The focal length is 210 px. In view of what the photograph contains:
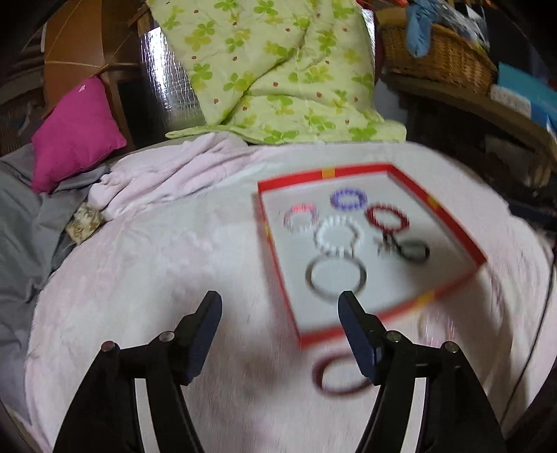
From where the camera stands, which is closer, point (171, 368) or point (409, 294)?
point (171, 368)

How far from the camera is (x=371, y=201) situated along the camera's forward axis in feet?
1.034

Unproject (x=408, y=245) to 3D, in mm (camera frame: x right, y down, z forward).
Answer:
(168, 8, 240)

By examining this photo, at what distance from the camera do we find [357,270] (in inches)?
8.85

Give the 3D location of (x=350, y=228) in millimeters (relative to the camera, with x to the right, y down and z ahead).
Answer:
(95, -15, 274)

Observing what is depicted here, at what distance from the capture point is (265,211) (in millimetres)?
315

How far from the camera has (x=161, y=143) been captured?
0.572 m

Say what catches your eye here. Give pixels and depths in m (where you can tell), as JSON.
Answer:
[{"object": "blurred pale bracelet", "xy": [435, 324]}, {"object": "pink bead bracelet", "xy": [301, 217]}, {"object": "green clover quilt", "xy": [275, 70], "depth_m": 0.630}, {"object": "dark red bangle", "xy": [339, 378]}, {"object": "black clasp", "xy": [407, 249], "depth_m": 0.235}, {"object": "wicker basket", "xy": [439, 52]}]

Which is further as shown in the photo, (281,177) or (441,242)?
(281,177)

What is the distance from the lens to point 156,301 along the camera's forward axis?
0.731 ft

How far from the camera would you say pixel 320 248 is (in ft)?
0.831

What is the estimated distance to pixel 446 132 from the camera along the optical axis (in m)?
0.696

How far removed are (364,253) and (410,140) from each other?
41.07 inches

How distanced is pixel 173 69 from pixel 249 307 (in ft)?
3.194

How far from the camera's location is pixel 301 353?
17.4 centimetres

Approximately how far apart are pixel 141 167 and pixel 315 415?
23.36 inches

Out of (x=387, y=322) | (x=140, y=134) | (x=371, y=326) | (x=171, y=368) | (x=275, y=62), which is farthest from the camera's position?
(x=140, y=134)

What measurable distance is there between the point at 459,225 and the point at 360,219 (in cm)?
15.7
